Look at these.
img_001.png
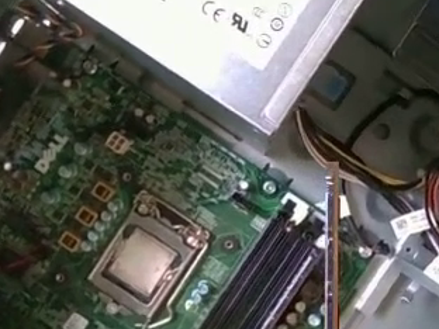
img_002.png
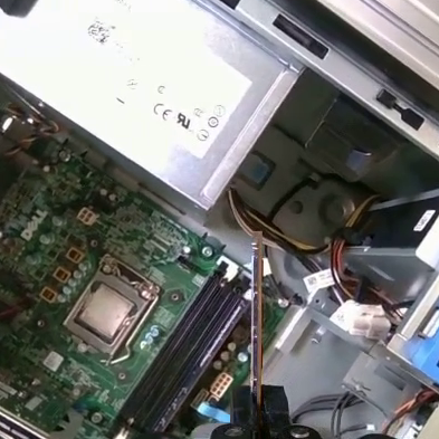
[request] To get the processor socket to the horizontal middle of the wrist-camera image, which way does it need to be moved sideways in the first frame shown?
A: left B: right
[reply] B
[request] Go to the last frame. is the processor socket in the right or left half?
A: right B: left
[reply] B
